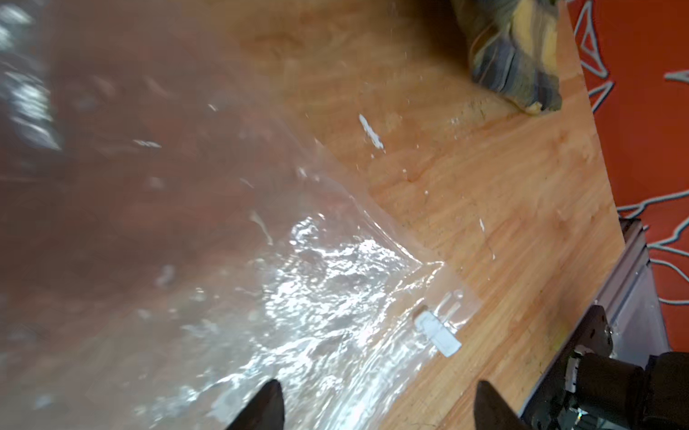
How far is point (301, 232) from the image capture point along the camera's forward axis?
19.9 cm

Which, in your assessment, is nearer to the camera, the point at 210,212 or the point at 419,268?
the point at 210,212

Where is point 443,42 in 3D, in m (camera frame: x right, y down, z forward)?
(0.089, -0.144, 0.270)

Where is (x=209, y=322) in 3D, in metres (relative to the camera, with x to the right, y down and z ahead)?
(-0.072, 0.055, 0.172)

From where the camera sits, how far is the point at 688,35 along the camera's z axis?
1.190 ft

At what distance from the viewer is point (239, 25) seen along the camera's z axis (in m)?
0.190

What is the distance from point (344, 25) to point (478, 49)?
0.116 metres

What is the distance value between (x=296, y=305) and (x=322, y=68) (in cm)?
14.8

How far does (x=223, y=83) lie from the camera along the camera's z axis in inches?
7.22

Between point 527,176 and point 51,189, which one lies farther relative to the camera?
point 527,176

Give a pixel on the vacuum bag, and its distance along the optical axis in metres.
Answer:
(217,241), 0.176 metres

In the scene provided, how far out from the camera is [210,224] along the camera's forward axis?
0.576 ft

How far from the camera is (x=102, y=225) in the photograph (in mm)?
155

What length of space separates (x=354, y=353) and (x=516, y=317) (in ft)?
0.627

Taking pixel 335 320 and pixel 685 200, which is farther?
pixel 685 200

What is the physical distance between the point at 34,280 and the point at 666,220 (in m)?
0.728

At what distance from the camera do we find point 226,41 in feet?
0.609

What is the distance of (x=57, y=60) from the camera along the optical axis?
15.2cm
